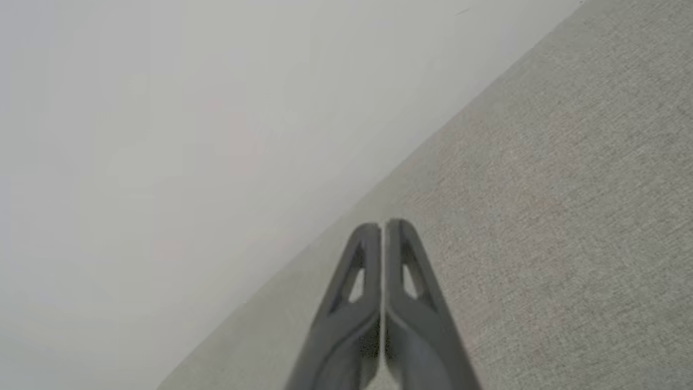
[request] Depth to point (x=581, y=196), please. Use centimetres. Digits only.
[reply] 24.7
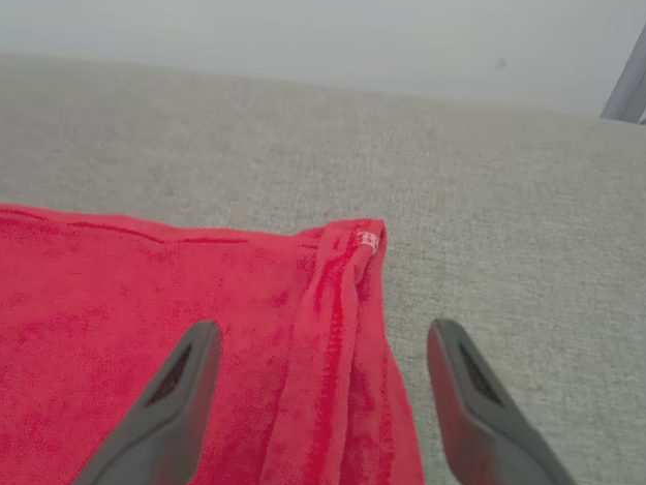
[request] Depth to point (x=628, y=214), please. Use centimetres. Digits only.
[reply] 24.7
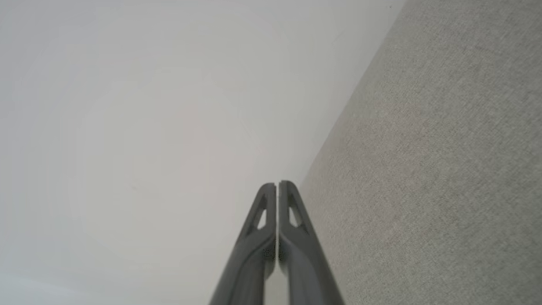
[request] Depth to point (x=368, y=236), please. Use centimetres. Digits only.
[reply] 25.6
